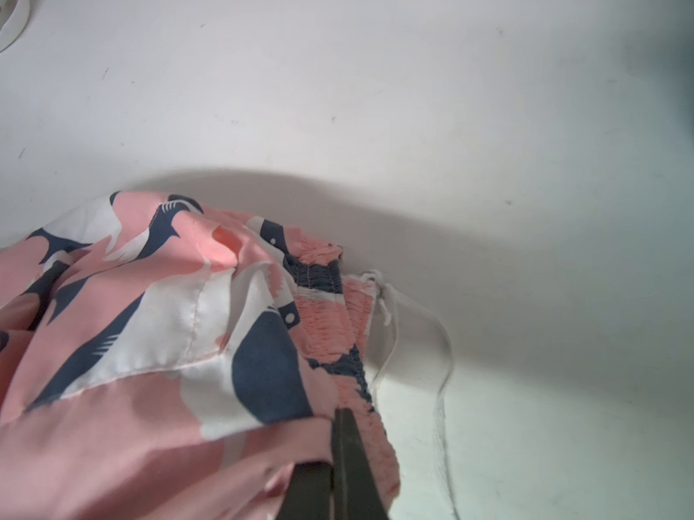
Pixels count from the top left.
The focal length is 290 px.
From the viewpoint of this shot, is the loose white drawstring near <448, 354> under 20 inches away?
=> Yes.
Checking: how far is the spot at <334, 485> from my camera right now?
=> 2.7 inches.
Say the depth of the spot at <57, 127>.
=> 10.8 inches.
If you stretched a string from the spot at <57, 127> straight to the loose white drawstring near <448, 354>, how long would it be?
=> 16.1 inches.
what depth is the spot at <415, 300> at
=> 7.9 inches.
